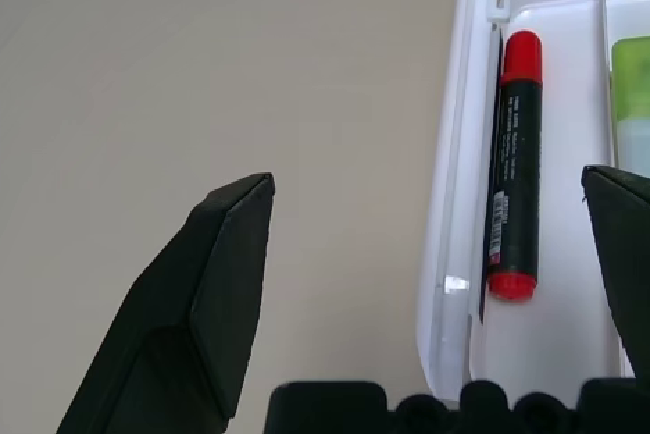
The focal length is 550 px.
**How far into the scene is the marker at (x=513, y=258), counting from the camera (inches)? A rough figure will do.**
Roughly 8 inches from the viewpoint.

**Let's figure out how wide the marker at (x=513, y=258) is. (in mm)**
The marker at (x=513, y=258): about 17 millimetres.

